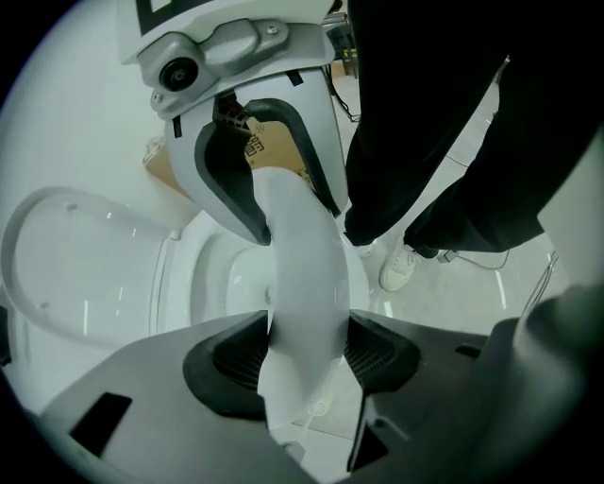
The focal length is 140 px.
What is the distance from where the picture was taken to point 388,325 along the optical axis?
2.29 inches

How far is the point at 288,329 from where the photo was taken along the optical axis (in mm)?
83

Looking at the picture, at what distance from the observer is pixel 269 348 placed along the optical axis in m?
0.085
